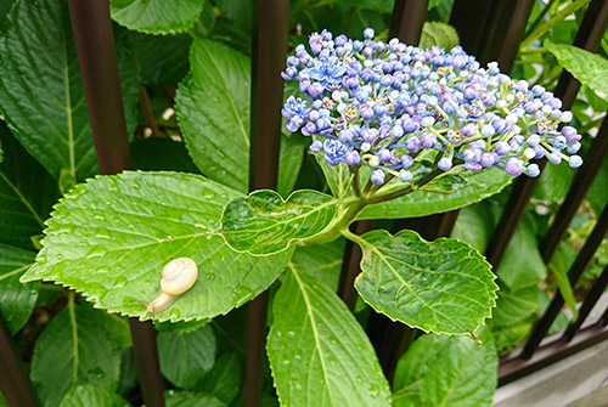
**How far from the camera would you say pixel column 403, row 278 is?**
Roughly 37.7 centimeters from the viewpoint.

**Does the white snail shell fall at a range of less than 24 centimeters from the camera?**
No

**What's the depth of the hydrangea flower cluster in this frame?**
It's 33.1 centimeters away.

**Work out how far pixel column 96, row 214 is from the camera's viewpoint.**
That's 36.8 centimeters.

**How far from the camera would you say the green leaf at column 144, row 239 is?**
37.0 centimeters from the camera.

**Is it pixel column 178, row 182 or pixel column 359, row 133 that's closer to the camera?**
Pixel column 359, row 133 is in front.

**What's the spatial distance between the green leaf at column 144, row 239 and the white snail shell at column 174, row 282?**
2.9 centimeters

